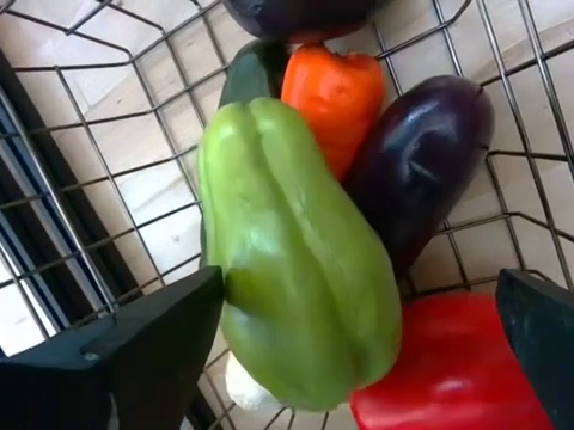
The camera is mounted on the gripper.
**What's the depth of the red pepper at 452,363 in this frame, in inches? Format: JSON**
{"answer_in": 5.6}

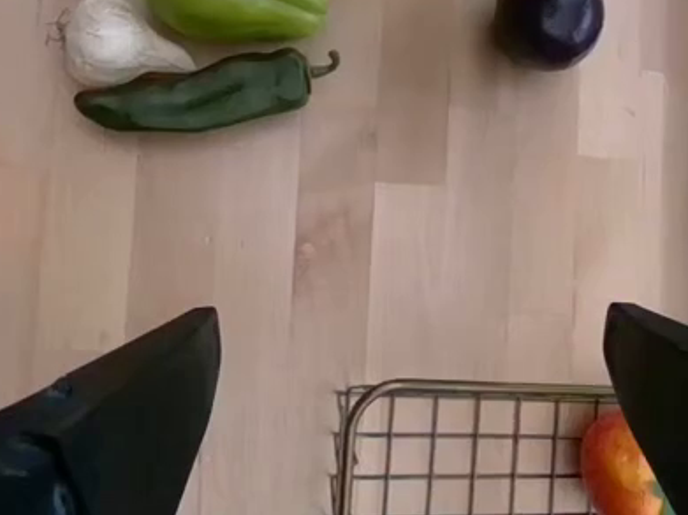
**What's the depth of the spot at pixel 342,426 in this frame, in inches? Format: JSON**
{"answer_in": 13.8}

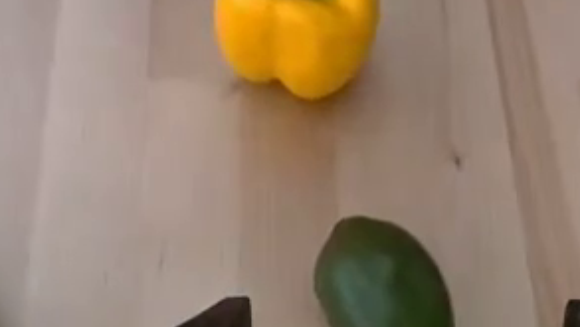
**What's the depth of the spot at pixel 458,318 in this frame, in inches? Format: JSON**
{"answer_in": 11.5}

